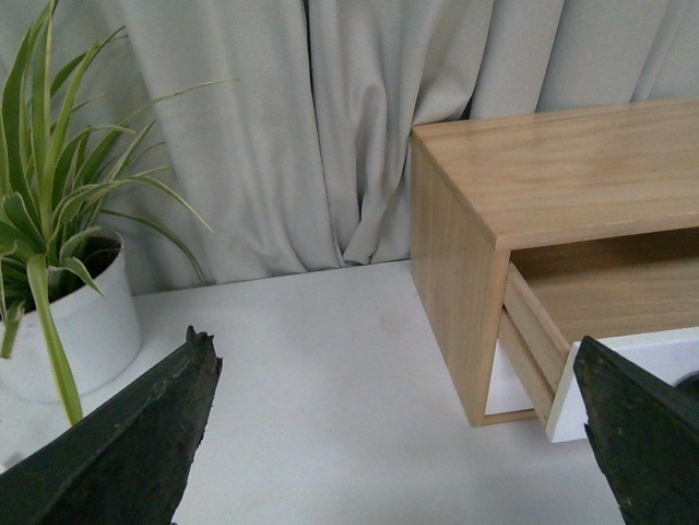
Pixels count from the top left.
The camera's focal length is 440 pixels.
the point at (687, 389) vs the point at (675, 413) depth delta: 16.5 cm
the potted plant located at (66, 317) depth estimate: 40.6 cm
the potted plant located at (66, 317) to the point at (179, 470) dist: 39.8 cm
